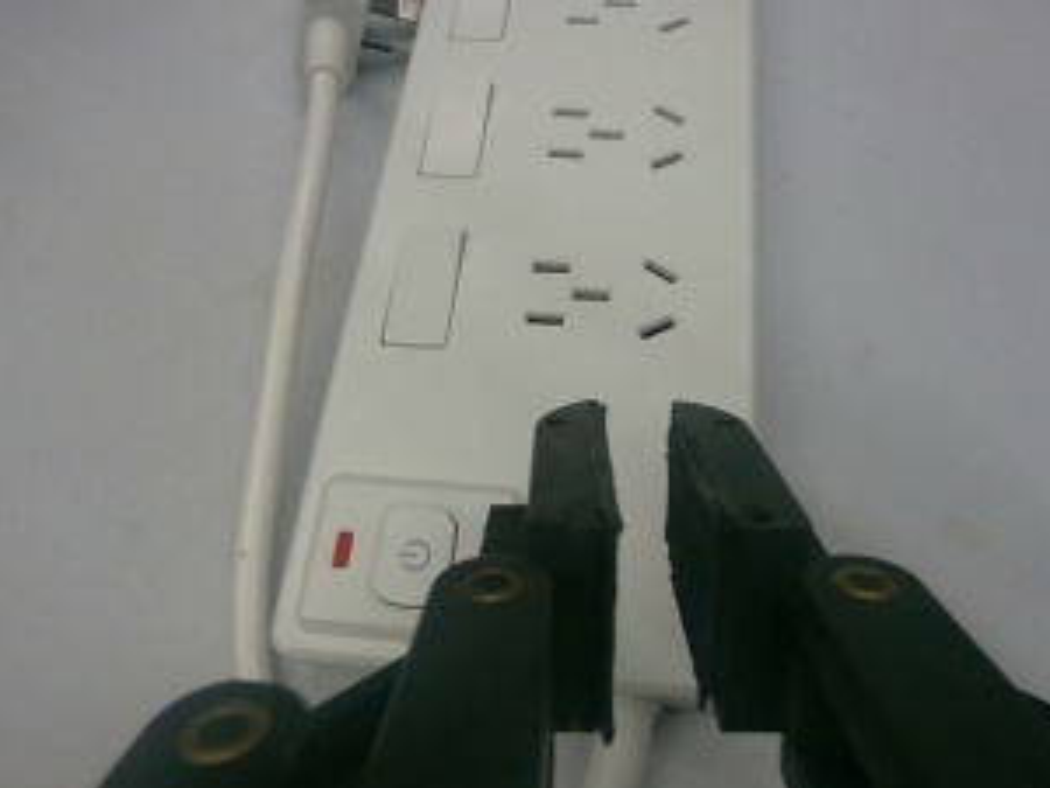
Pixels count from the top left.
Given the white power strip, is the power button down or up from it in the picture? Down
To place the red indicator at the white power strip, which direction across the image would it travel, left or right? Right
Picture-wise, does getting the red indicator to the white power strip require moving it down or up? Up
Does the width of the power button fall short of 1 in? Yes
